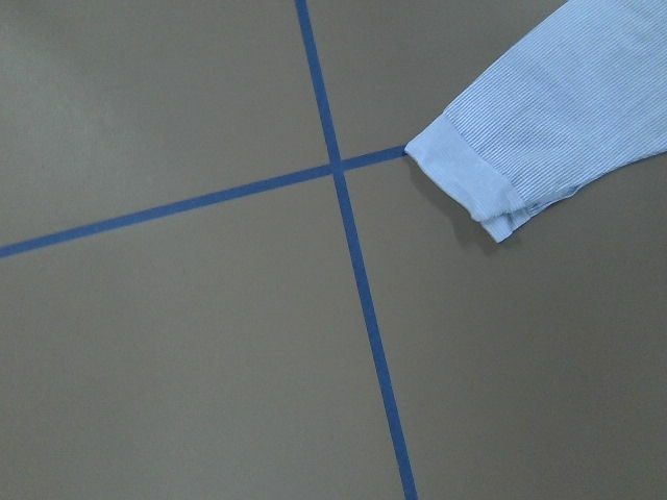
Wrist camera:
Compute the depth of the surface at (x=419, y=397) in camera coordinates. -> Approximately 408 mm
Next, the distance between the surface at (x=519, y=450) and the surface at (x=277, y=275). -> Approximately 249 mm
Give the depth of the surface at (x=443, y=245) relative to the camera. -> Approximately 416 mm
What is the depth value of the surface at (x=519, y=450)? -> Approximately 398 mm
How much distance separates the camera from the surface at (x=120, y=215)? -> Approximately 445 mm
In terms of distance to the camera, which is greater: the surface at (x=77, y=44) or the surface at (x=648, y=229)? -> The surface at (x=77, y=44)
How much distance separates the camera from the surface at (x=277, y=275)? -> Approximately 427 mm
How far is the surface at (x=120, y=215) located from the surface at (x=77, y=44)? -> Approximately 174 mm
